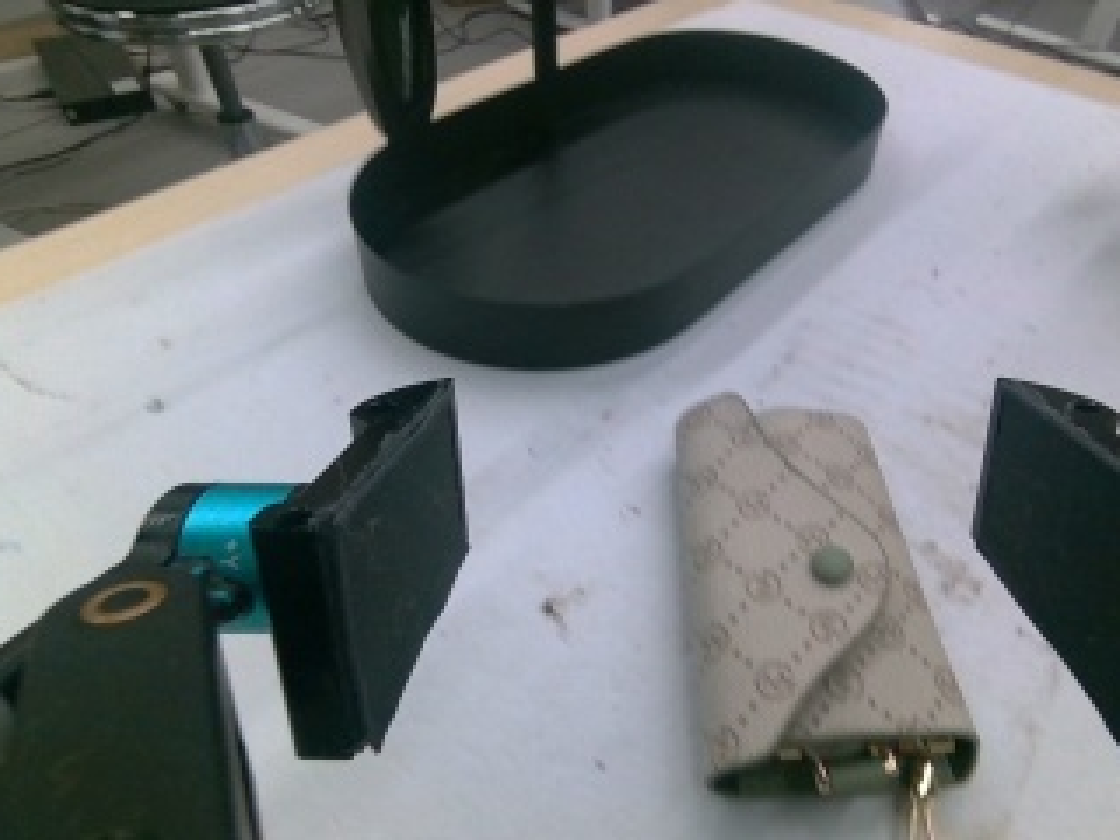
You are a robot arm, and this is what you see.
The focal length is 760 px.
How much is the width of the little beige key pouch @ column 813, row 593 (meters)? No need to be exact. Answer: 0.06 meters
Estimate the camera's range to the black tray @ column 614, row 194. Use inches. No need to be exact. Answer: 14 inches
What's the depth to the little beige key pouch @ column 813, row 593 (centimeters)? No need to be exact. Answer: 18 centimeters
